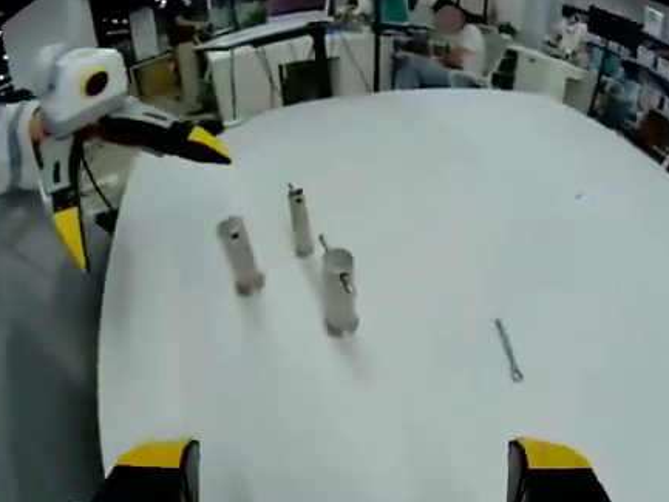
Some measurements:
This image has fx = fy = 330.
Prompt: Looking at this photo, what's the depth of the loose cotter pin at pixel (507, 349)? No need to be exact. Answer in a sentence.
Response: The loose cotter pin at pixel (507, 349) has a depth from the camera of 20 cm.

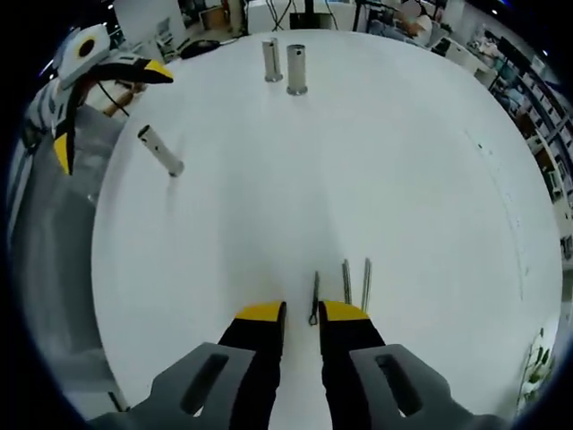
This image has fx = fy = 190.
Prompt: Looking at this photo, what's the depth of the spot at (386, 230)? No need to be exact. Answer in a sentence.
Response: The spot at (386, 230) has a depth from the camera of 14 cm.

